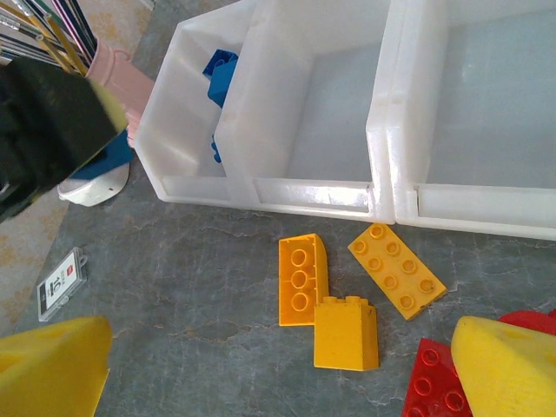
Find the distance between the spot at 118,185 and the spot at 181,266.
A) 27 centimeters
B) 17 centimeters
B
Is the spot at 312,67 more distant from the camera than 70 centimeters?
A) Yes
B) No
B
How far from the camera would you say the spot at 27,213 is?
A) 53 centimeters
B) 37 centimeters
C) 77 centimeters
A
